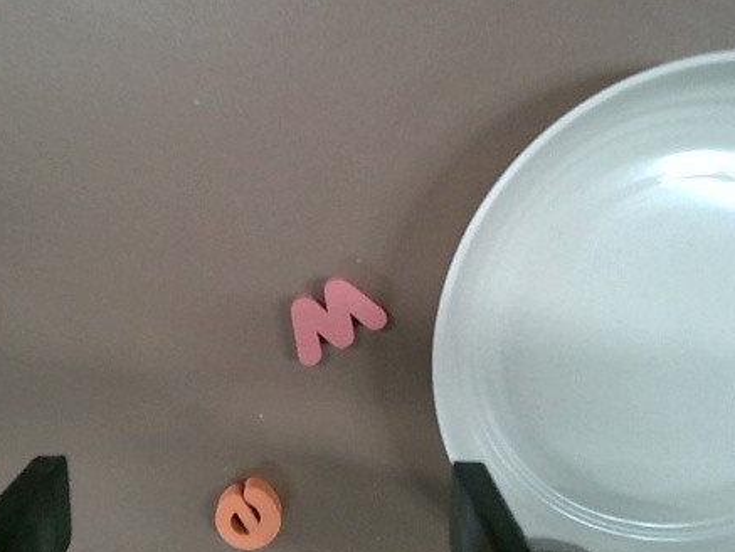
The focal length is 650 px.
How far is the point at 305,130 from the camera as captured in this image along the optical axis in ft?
0.757

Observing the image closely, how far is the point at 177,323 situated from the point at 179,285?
0.015 metres

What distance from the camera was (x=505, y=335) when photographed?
0.803 ft

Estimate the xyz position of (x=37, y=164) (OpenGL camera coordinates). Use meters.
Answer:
(-0.121, 0.041, -0.227)

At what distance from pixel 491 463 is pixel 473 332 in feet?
0.162

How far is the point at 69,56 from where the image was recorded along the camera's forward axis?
8.65 inches

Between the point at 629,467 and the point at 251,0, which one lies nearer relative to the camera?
the point at 251,0

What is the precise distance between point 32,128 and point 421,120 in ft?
0.463

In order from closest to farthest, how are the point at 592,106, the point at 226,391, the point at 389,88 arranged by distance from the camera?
the point at 592,106 < the point at 389,88 < the point at 226,391

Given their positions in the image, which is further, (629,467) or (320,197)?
(629,467)

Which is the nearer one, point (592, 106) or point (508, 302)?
point (592, 106)

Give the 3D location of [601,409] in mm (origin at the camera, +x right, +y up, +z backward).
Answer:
(87, -50, -255)

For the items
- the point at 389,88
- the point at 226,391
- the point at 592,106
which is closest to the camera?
the point at 592,106

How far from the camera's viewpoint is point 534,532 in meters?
0.249

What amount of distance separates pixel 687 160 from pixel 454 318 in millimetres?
99

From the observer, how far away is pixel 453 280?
0.216 m

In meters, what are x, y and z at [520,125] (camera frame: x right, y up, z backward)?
(0.054, 0.054, -0.235)

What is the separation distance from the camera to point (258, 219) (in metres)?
0.237

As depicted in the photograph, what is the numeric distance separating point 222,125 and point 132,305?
0.250 feet

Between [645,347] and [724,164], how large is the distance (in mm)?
71

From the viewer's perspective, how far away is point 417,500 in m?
0.265

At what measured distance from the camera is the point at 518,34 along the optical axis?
22.8 centimetres

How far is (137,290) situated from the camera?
240 mm
